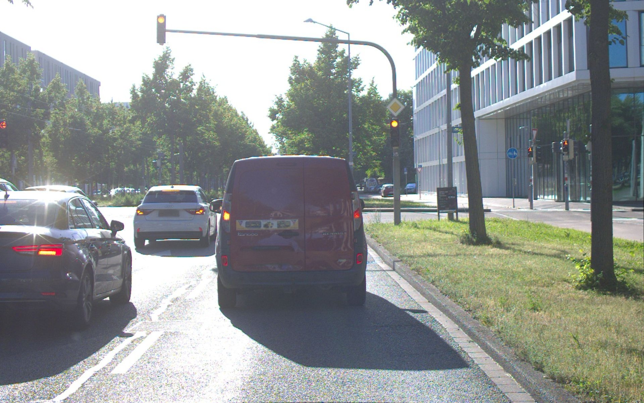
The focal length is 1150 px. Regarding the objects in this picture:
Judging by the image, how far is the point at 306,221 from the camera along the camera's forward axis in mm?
12893

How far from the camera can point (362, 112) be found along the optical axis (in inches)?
3002

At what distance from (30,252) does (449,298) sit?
5381 mm

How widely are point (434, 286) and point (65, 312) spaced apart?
599 cm

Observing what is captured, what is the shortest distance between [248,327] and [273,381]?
340 centimetres

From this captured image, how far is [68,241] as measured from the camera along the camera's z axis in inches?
436

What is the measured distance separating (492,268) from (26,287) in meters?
8.77

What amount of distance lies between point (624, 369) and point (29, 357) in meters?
5.25

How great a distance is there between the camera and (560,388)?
7.86 metres

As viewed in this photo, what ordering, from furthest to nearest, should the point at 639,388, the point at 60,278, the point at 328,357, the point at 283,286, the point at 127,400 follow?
1. the point at 283,286
2. the point at 60,278
3. the point at 328,357
4. the point at 127,400
5. the point at 639,388

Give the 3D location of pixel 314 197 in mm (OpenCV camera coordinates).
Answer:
(-63, -3, 12909)

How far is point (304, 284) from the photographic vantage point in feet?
42.1

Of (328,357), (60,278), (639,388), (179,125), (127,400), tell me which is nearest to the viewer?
(639,388)

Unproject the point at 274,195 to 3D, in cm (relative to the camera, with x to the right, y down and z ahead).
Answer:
(-51, -2, 1291)

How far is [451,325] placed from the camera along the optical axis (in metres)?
11.8

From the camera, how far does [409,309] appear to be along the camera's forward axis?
1357 cm

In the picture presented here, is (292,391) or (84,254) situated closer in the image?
(292,391)

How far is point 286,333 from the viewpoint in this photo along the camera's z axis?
1134 cm

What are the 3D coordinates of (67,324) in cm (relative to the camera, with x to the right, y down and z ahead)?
(-243, 122, 1111)

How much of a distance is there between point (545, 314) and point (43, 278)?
4.95 metres

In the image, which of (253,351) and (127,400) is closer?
(127,400)

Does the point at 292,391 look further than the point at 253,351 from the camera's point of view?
No

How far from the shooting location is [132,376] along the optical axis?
8988 mm
